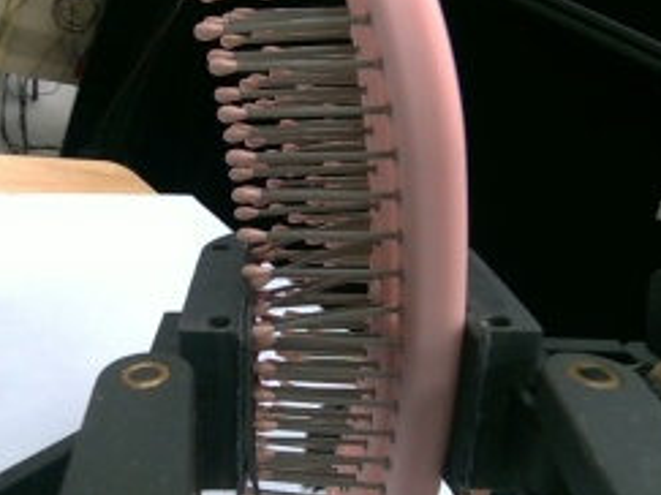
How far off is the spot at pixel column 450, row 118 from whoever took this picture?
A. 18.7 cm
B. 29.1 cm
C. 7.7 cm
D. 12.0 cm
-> C
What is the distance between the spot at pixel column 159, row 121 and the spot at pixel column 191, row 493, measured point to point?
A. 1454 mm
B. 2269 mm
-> A
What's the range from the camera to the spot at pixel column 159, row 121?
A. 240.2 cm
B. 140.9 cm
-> B
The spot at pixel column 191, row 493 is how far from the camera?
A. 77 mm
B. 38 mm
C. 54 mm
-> C
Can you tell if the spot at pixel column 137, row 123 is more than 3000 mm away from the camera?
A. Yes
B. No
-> B
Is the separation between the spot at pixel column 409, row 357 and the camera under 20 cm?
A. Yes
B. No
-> A
